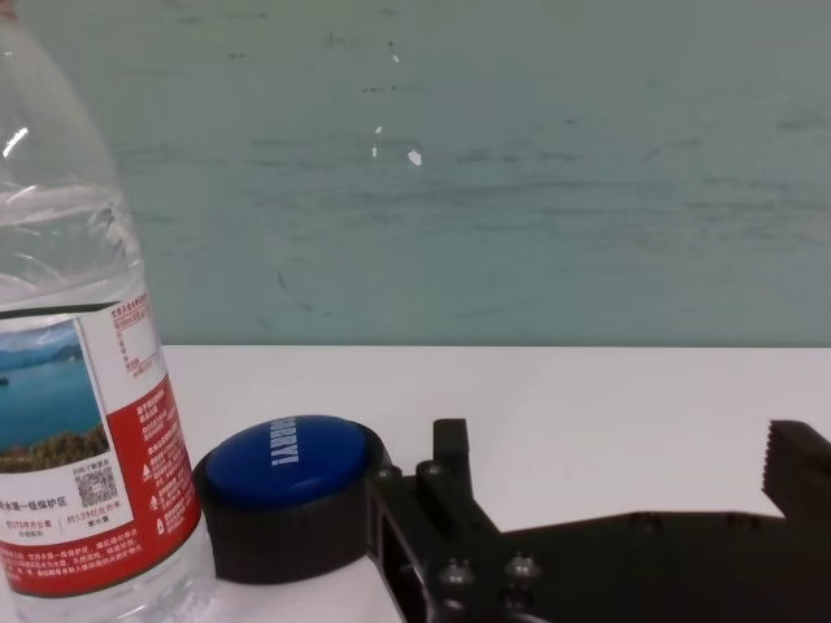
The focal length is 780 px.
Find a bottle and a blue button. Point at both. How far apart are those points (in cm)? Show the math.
Bottle: pixel (105, 544), depth ≈ 23.8 cm
Blue button: pixel (290, 461), depth ≈ 30.5 cm
Gap in the image plane ≈ 4.5 cm
Depth gap = 30.5 − 23.8 = 6.7 cm
Straight-line distance = √(gap in the image plane² + depth gap²) = √(4.5² + 6.7²) = 8.1 cm
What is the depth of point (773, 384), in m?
0.419
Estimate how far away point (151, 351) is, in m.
0.247
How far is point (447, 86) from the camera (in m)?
0.466
